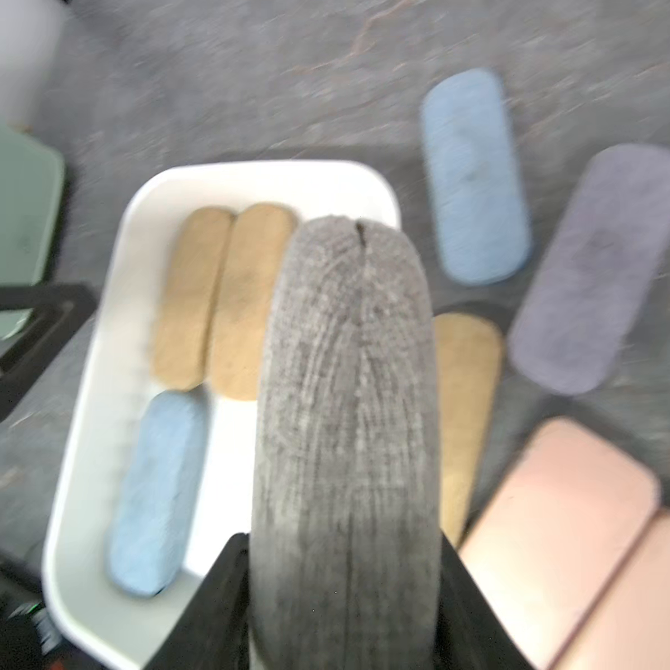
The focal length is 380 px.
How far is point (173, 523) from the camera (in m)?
0.311
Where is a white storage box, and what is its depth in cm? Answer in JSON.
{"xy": [88, 406], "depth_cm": 32.0}
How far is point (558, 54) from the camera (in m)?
0.304
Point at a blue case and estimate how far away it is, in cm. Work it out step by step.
Pixel: (474, 174)
Edge pixels: (457, 74), (490, 283)
Apparent span = sqrt((490 - 457)^2 + (283 - 74)^2) = 212 px
Physical span: about 15.9 cm
Depth = focal length * physical span / apparent span = 380 * 15.9 / 212 = 28.5 cm
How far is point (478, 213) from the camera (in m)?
0.270
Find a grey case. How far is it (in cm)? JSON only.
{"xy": [343, 377], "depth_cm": 6.9}
